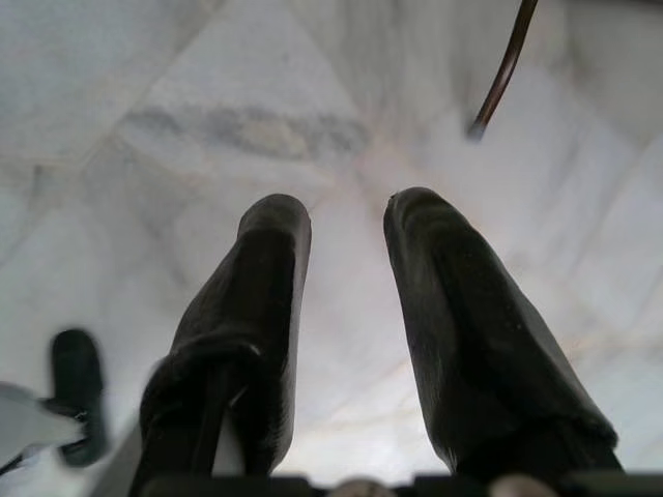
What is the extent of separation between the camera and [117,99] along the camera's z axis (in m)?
0.622

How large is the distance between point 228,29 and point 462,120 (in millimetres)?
402

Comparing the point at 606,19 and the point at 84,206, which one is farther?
the point at 606,19

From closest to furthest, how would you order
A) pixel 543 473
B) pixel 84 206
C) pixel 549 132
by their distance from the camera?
1. pixel 543 473
2. pixel 84 206
3. pixel 549 132

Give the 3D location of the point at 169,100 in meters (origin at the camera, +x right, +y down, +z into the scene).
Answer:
(-0.246, -0.214, 0.630)

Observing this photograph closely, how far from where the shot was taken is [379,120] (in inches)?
26.11

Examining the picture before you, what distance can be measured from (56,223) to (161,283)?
0.569 feet

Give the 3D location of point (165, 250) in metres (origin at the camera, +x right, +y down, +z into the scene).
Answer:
(-0.247, 0.013, 0.616)

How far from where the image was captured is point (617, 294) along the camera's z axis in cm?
71.4

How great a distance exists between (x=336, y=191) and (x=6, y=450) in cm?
50.9

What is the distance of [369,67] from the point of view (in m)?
0.668

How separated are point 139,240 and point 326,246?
0.916 feet

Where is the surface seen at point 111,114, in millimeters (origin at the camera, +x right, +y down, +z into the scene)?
(-329, -191, 619)

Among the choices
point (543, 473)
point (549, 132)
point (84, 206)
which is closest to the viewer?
point (543, 473)

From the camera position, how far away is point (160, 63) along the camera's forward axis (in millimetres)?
632

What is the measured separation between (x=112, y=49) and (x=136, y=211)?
251mm

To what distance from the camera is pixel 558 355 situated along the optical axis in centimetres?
8.6

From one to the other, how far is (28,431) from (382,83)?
2.192ft

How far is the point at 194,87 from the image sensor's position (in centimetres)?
63.6

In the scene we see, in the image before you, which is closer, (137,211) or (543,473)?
(543,473)

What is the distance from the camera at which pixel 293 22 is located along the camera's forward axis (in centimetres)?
66.1

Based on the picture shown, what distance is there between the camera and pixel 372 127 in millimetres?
661
